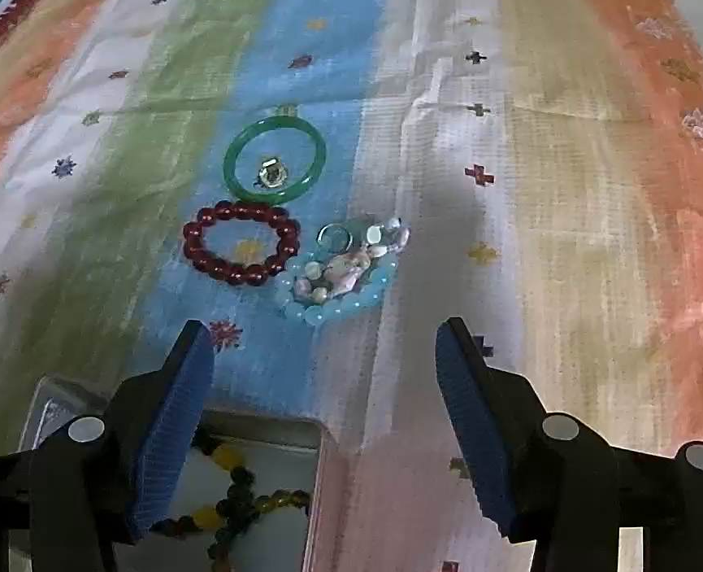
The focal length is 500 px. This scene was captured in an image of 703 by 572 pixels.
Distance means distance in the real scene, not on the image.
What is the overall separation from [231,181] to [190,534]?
23.0cm

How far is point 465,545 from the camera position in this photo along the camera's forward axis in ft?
0.672

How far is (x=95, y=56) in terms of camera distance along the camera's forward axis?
427mm

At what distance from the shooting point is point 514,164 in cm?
30.2

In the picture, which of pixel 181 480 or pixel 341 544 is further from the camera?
pixel 181 480

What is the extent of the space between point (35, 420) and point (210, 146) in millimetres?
234

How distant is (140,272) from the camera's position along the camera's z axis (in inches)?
12.10

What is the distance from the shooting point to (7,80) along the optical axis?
442 millimetres

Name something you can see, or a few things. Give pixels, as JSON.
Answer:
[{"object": "metal tin", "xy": [301, 528]}, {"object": "green bangle", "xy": [275, 168]}, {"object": "pale blue bead bracelet", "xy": [335, 309]}, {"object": "dark red bead bracelet", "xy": [240, 245]}]

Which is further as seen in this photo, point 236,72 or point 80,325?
point 236,72

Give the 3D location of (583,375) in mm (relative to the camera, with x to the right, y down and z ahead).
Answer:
(122, 50, 243)

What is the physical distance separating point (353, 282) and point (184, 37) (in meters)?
0.316

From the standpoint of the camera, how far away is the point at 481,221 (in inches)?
11.25

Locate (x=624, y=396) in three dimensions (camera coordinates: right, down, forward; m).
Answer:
(0.144, 0.063, 0.234)

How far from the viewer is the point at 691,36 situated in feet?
1.144

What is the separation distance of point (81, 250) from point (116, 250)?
0.030 meters

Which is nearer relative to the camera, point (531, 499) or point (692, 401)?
point (531, 499)

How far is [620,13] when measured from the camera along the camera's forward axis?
0.367 m
